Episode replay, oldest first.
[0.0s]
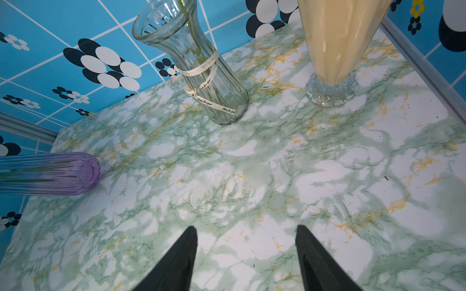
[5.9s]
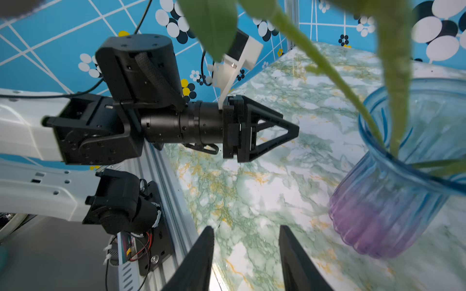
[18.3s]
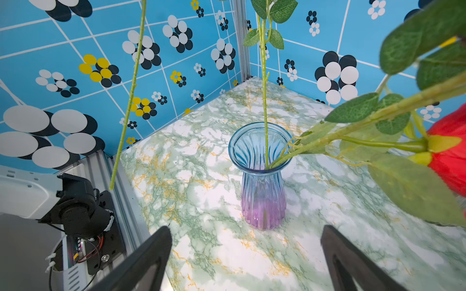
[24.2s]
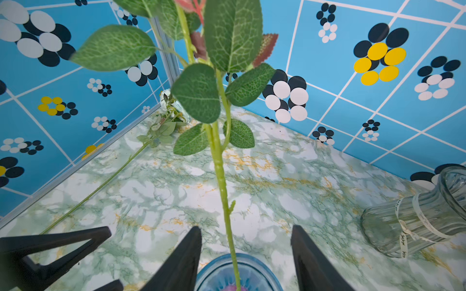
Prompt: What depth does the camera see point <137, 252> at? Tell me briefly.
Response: Estimated at 34 centimetres.

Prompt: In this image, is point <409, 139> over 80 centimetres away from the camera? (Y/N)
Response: N

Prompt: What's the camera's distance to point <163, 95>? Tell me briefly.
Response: 56 centimetres, roughly.

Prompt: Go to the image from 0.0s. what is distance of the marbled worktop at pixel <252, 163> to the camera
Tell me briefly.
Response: Roughly 31 centimetres from the viewpoint.

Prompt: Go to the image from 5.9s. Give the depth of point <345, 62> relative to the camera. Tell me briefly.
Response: 54 centimetres.

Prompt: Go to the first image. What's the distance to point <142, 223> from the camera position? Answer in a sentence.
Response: The camera is 34 centimetres from point <142, 223>.

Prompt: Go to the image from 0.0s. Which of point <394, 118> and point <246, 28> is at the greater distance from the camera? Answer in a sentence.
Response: I think point <246, 28>.

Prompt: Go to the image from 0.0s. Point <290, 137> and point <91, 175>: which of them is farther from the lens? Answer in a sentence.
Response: That's point <91, 175>.

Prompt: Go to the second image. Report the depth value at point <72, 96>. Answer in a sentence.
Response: It's about 19 centimetres away.

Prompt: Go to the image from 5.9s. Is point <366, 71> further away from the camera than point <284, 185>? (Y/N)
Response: Y

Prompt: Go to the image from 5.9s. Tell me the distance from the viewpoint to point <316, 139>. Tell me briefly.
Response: 39 centimetres or so.

